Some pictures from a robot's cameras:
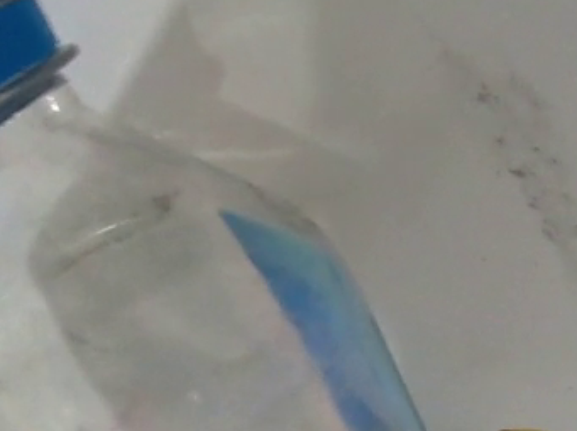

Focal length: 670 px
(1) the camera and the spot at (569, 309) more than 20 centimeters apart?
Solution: no
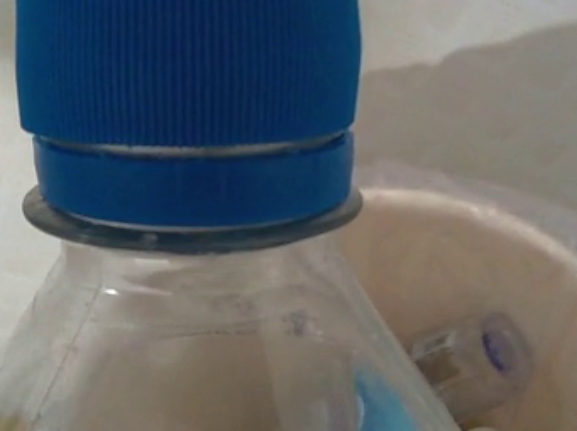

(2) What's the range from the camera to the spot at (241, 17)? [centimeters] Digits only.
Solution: 7.7
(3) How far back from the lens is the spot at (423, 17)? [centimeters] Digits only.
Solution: 43.1
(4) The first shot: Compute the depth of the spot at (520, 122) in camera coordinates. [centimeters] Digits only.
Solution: 11.3
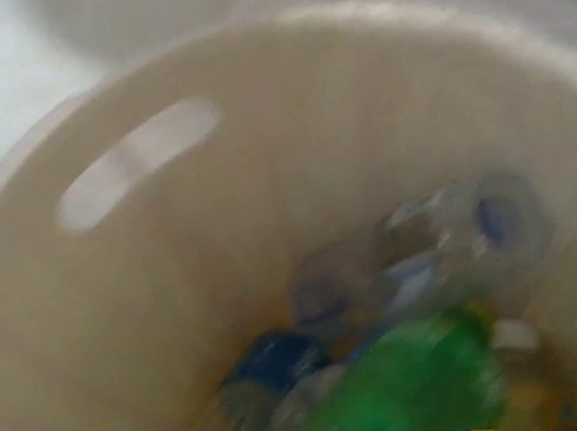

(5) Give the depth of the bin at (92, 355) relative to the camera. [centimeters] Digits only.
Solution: 31.8
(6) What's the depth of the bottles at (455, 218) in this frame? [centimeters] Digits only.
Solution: 28.0
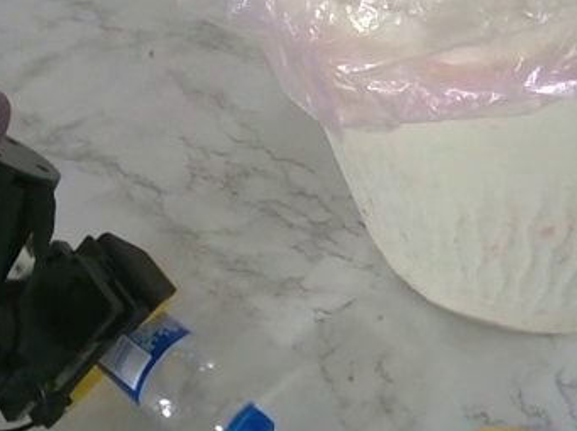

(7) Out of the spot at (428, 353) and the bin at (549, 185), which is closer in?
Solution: bin at (549, 185)
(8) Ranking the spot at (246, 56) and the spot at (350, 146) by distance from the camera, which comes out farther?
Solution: spot at (246, 56)
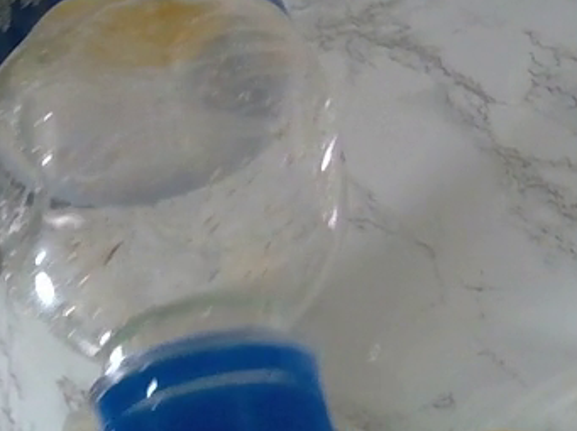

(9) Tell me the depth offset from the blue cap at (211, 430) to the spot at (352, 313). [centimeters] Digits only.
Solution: 37.1
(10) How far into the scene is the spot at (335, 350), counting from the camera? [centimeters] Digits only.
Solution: 45.4
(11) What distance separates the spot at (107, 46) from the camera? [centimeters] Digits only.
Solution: 10.2
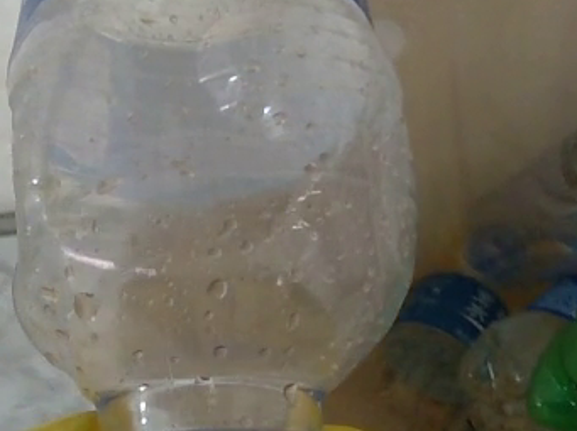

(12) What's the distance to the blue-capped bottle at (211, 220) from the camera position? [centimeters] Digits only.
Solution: 6.9
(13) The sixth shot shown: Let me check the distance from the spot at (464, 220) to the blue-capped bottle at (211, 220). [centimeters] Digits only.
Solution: 34.7
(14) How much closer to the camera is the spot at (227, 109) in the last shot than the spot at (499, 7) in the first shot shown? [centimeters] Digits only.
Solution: 3.2
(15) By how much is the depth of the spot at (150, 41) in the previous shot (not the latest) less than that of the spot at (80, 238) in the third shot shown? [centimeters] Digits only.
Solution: 20.1
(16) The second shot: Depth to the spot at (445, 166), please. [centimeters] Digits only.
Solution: 52.1
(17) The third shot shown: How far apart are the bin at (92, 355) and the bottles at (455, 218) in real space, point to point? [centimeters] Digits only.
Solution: 18.1
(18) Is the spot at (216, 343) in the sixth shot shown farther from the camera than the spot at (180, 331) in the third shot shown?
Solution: no
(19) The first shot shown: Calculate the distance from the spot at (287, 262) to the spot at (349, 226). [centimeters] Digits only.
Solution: 1.4
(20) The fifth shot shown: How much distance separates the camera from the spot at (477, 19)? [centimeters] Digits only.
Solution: 49.1
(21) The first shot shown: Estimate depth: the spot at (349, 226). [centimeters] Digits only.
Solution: 11.0
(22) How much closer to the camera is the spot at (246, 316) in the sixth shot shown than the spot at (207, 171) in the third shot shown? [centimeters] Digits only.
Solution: 26.5
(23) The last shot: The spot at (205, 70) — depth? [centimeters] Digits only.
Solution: 7.6
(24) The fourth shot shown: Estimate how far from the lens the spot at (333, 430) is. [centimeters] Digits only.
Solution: 41.5
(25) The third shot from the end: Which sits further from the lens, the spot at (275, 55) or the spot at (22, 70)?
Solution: spot at (22, 70)
